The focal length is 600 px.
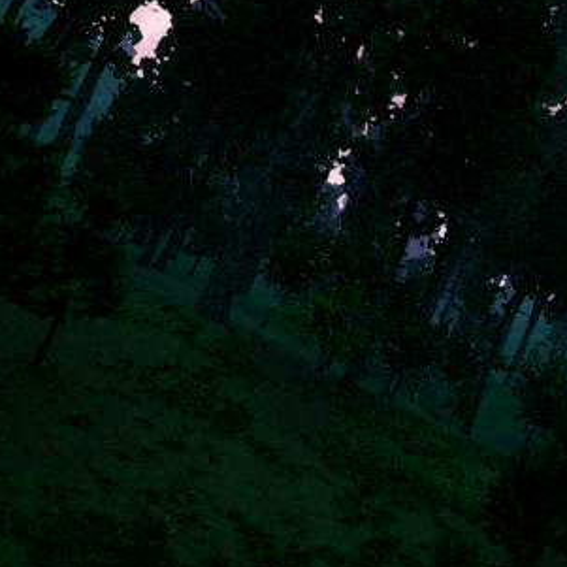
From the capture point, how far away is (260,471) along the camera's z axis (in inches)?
752

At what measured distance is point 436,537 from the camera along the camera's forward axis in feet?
61.1

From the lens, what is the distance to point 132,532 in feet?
44.0

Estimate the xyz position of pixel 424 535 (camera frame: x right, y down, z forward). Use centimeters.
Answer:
(443, 791, 1844)

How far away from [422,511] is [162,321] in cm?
1526

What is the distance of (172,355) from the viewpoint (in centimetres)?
2687

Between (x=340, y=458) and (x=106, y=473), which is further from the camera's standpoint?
(x=340, y=458)

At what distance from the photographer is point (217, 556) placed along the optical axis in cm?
1360

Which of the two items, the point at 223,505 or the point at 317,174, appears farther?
the point at 317,174

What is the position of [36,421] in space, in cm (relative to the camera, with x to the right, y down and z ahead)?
(-615, 354, 1718)

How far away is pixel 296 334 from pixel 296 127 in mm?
21615

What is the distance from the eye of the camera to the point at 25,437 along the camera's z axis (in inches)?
631

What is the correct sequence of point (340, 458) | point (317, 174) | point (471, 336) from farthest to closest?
1. point (317, 174)
2. point (471, 336)
3. point (340, 458)

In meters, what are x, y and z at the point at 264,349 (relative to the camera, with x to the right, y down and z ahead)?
(-0.79, 3.41, 31.90)

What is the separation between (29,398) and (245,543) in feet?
25.4

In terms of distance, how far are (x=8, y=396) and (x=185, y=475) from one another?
17.2ft

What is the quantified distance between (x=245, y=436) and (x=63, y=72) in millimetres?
12755

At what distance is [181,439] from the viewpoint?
764 inches

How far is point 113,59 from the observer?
46.5m

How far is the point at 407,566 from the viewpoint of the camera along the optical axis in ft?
52.9

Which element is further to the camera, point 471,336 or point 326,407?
point 471,336

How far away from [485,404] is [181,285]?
3103 centimetres

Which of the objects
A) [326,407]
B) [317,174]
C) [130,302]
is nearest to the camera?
[326,407]
